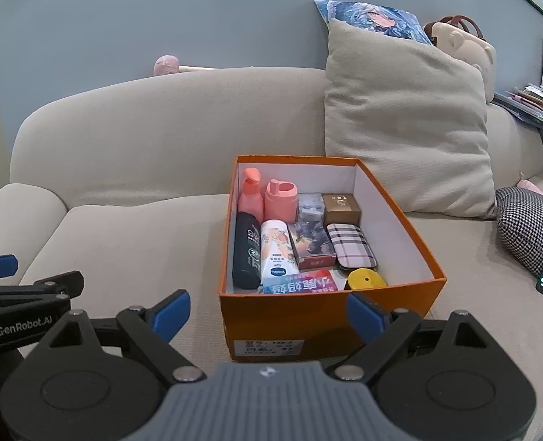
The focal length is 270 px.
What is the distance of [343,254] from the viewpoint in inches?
15.04

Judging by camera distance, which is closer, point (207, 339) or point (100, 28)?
point (207, 339)

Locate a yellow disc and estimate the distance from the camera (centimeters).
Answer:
(366,279), 34.5 centimeters

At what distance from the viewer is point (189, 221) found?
47.9 cm

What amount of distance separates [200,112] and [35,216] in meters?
0.451

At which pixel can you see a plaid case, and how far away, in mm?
[351,244], 398 mm

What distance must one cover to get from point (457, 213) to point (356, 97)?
324 mm

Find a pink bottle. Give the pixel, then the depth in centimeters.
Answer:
(251, 197), 42.0 centimeters

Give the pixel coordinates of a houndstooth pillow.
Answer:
(531,230)

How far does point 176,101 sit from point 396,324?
0.596 meters

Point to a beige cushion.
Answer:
(406,134)

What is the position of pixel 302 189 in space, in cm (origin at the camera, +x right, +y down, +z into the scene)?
(5.4, -5.4, 46.3)

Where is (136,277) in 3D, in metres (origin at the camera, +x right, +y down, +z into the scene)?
(-0.201, 0.084, 0.364)

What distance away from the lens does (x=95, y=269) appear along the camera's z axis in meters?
0.368

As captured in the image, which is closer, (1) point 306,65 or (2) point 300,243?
(2) point 300,243

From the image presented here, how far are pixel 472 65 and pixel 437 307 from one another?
757 mm

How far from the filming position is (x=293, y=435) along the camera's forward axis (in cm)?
3.6

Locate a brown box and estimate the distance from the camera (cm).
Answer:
(340, 207), 44.5 cm

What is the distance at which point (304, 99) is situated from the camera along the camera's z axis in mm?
561

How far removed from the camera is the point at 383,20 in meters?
0.534

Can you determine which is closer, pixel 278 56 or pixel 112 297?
pixel 112 297

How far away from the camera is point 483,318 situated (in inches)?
11.35

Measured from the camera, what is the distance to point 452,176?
1.561 ft
